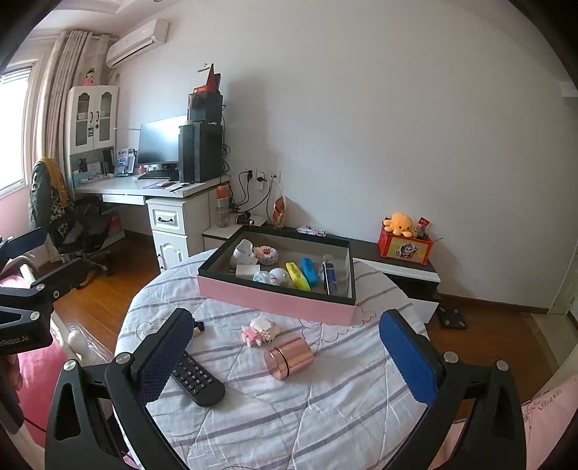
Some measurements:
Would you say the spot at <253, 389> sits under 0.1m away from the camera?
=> no
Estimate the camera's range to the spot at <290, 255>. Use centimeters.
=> 55.2cm
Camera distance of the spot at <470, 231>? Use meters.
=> 1.200m
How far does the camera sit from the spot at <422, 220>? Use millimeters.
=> 1268mm
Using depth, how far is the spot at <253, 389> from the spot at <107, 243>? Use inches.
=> 94.4in
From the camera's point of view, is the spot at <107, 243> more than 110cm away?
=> yes
